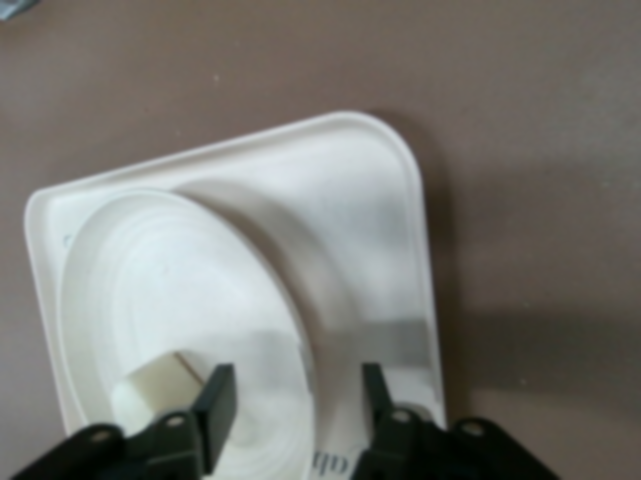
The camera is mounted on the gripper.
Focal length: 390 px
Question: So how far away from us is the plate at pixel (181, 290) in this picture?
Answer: 23.5 cm.

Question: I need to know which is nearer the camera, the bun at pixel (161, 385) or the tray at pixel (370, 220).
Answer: The tray.

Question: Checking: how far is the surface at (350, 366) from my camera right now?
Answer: 18.6 cm.

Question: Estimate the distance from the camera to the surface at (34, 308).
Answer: 33.3 cm.

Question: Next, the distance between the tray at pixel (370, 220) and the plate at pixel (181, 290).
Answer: 13.1 cm.

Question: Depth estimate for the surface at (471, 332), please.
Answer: 15.9 cm.

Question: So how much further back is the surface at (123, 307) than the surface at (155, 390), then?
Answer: 4.7 cm.

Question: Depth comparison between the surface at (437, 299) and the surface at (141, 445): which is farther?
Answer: The surface at (437, 299).

